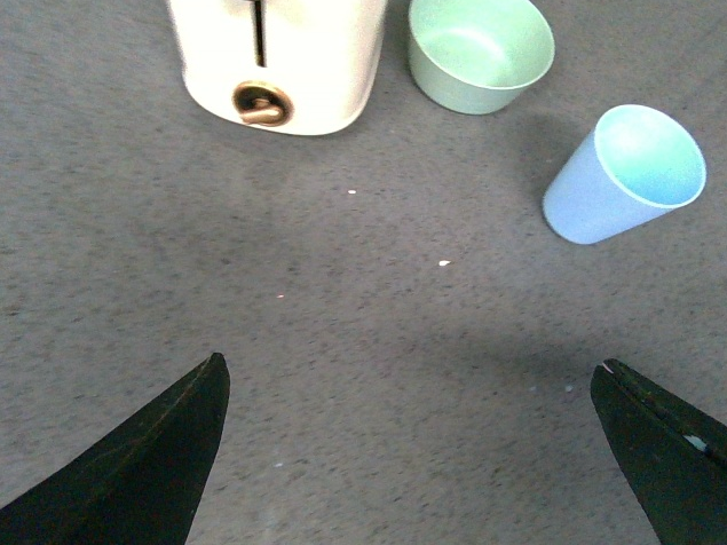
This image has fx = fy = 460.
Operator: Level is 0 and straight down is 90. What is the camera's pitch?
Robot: 66°
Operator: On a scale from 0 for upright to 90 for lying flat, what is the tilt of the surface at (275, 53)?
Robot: 3°
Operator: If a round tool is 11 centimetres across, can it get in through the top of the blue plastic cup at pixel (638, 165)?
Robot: nope
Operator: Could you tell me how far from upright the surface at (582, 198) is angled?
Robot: 10°
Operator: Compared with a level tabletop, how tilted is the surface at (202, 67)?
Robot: 89°
